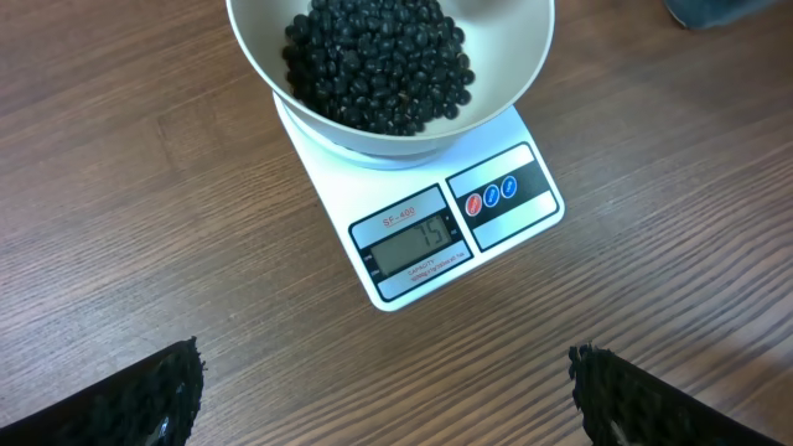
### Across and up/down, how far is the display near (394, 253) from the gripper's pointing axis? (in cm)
0.1 centimeters to the left / 5.9 centimeters down

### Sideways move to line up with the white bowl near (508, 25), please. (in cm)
6.8 centimeters to the right

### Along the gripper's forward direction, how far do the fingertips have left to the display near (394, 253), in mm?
~154 millimeters

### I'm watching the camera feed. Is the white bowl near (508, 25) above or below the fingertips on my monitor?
above

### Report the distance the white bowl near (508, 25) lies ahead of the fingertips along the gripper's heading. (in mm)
~200 millimeters

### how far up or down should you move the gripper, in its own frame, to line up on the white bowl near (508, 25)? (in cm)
7.4 centimeters up

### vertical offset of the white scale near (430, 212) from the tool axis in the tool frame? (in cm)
3.8 centimeters down

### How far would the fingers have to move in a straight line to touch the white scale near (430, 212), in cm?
~17.7 centimeters

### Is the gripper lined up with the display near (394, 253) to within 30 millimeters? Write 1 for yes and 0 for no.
0

